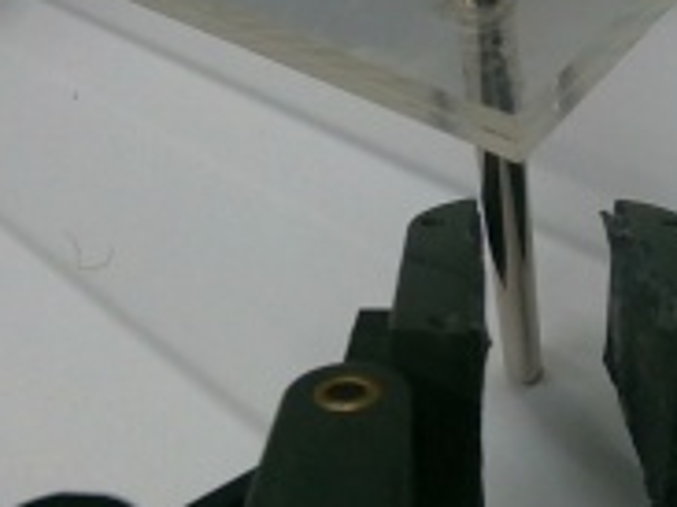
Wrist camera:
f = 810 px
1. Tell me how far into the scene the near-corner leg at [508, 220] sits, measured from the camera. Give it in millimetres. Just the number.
88
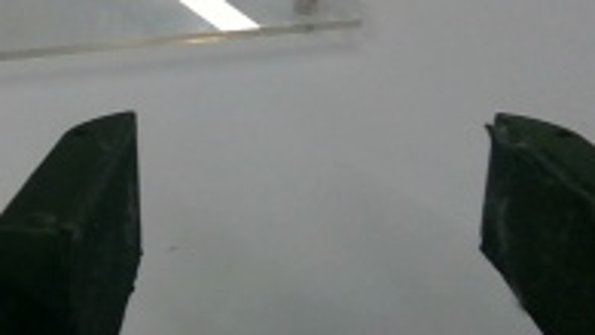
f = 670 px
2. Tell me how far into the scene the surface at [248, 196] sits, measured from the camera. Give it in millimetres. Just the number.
175
